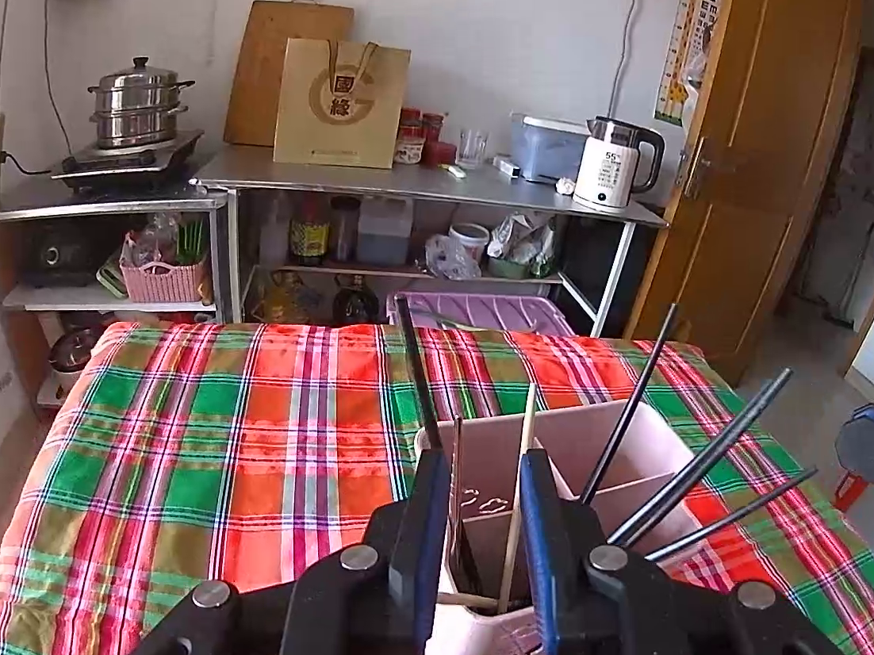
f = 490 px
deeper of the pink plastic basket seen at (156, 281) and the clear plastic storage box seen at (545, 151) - The clear plastic storage box.
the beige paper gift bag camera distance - 41 in.
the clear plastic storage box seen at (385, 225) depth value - 54 in.
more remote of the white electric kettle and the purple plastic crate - The purple plastic crate.
